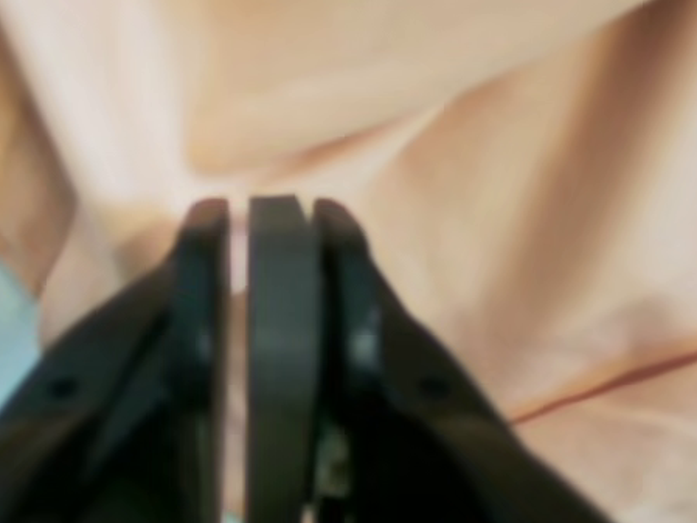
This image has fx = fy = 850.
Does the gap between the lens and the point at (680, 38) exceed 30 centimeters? No
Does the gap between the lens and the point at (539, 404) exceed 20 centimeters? No
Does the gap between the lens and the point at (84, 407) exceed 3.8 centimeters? Yes
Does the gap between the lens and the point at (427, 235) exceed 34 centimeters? No
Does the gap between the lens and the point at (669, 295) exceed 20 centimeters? No
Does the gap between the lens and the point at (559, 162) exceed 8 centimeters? Yes
